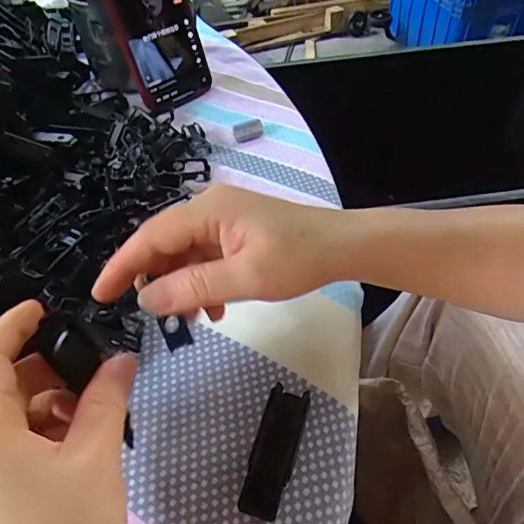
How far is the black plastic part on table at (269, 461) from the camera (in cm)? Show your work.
Endpoints: (289, 392), (255, 517)
Real size ~ 6.6 cm
Size in the image = sqrt((289 - 255)**2 + (517 - 392)**2) = 130 px
Focal length ~ 470 px
Distance from the camera = focal length * real size / size in the image = 470 * 6.6 / 130 = 23.9 cm
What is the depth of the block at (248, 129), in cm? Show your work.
Endpoints: (233, 135), (263, 126)
Real size ~ 2.7 cm
Size in the image = sqrt((263 - 233)**2 + (135 - 126)**2) = 31 px
Distance from the camera = focal length * real size / size in the image = 470 * 2.7 / 31 = 40.9 cm
